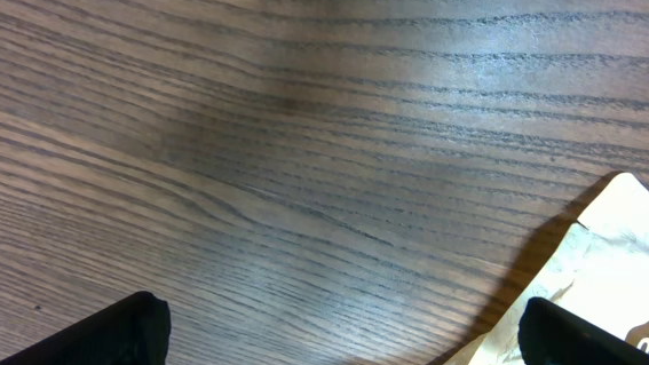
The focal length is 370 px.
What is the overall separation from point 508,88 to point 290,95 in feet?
0.271

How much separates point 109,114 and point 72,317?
0.363 ft

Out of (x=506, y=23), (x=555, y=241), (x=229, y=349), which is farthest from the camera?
(x=229, y=349)

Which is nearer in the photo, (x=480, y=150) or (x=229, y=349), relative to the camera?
(x=480, y=150)

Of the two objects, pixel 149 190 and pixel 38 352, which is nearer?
pixel 38 352

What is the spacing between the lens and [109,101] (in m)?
0.156

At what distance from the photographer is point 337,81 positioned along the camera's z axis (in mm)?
142

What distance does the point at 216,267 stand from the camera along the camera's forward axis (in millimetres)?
174

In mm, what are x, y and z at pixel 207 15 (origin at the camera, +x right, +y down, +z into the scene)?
(-44, -63, 141)

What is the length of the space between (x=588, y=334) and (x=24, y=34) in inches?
8.24

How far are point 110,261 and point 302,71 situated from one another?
0.422 feet

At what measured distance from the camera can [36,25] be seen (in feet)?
0.493

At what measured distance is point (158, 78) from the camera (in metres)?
0.150

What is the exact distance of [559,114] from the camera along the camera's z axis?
13.5 centimetres

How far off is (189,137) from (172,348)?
112 mm

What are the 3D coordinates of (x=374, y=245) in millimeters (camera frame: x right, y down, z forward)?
(22, 27, 161)

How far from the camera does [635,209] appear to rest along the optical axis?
14.0 cm

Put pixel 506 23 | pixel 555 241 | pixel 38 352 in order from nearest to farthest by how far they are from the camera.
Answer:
pixel 38 352, pixel 506 23, pixel 555 241

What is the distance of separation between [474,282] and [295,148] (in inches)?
3.81

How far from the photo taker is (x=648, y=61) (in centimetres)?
12.6

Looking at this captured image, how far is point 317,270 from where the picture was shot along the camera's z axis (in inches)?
6.61

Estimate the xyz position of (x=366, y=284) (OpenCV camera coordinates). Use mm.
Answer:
(19, 46, 167)

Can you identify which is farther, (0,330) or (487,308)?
(0,330)
